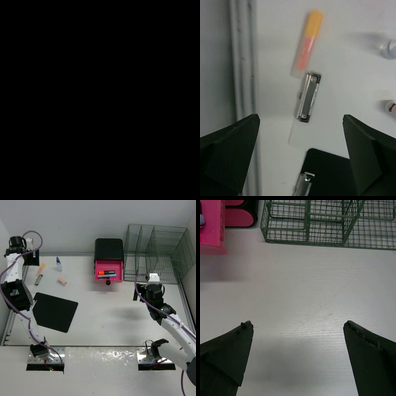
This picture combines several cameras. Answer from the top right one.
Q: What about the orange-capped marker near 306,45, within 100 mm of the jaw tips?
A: nope
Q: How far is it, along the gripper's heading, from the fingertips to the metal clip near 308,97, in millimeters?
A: 111
